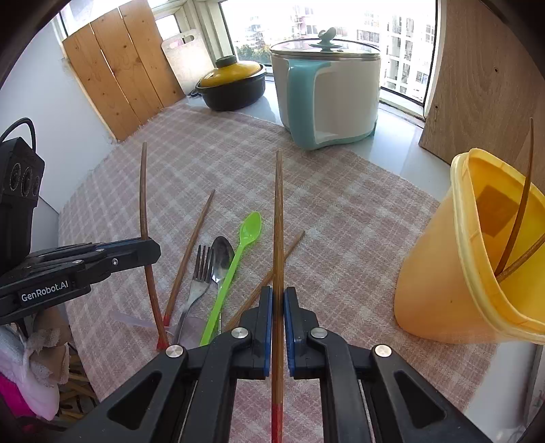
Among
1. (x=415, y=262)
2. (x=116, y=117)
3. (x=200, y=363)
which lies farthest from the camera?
(x=116, y=117)

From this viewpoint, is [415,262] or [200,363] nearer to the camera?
[200,363]

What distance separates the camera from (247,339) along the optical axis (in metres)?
0.076

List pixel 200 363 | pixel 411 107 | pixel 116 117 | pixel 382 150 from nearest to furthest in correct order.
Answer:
1. pixel 200 363
2. pixel 382 150
3. pixel 411 107
4. pixel 116 117

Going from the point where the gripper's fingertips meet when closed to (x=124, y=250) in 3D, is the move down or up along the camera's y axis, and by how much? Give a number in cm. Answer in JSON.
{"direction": "up", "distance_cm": 2.7}

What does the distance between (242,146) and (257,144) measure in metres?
0.026

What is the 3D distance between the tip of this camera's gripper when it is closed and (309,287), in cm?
8.1

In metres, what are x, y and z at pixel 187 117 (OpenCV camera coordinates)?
(-0.219, -0.300, 0.433)

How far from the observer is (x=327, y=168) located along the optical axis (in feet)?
0.889

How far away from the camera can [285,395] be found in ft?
0.501

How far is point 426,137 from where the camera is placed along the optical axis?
25.7 cm

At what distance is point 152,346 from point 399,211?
33.8 cm

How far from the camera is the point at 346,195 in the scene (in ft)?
0.804

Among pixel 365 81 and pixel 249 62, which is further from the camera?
pixel 249 62

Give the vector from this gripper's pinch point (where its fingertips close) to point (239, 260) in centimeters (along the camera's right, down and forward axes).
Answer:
(-3.8, -1.2, 8.9)

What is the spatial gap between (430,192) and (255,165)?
26.0 centimetres

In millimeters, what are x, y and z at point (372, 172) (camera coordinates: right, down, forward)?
(135, -88, 257)

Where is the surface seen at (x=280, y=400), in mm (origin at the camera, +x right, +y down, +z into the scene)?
(4, 98, 98)

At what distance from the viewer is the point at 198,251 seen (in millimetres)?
235

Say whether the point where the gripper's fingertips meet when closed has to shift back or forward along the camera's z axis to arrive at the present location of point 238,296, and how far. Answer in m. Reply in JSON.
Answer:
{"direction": "forward", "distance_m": 0.078}

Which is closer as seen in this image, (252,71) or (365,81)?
(365,81)

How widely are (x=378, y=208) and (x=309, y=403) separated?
0.227 meters

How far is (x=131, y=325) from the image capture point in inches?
8.06

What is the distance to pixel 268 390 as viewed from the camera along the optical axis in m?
0.157

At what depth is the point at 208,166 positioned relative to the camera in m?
0.314

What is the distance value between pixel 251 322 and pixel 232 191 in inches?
8.58

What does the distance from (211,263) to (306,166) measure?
18.1 centimetres
